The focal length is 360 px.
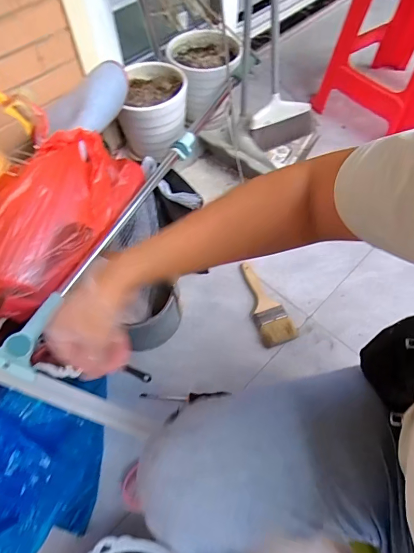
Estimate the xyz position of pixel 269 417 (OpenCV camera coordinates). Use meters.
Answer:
(0.057, 0.129, 0.334)

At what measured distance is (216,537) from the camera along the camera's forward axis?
307 mm

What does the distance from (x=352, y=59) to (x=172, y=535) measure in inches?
56.30

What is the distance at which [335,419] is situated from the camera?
35.8cm

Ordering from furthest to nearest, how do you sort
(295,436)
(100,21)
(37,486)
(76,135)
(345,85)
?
(345,85)
(100,21)
(76,135)
(37,486)
(295,436)

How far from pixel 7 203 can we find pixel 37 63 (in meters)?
0.438

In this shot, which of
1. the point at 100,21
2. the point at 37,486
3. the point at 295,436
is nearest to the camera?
the point at 295,436

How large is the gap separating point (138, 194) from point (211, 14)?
650 mm

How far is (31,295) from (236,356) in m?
0.447

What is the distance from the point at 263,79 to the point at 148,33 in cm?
42.5

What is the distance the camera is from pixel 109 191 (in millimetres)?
660

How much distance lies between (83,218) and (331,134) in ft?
2.965

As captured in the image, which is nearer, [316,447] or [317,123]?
[316,447]

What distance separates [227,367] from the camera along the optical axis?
0.789m

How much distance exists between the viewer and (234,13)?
131.0cm

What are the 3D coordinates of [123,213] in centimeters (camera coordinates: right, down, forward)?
(-16.2, -12.0, 69.6)

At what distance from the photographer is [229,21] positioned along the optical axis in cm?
135.8

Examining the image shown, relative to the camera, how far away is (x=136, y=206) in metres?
0.715

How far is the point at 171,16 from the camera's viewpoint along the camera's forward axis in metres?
1.025

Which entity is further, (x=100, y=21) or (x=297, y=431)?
(x=100, y=21)

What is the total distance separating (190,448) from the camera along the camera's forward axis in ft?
0.983

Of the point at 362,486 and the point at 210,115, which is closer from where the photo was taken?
the point at 362,486

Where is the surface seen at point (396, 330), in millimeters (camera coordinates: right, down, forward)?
(242, 69, 475)
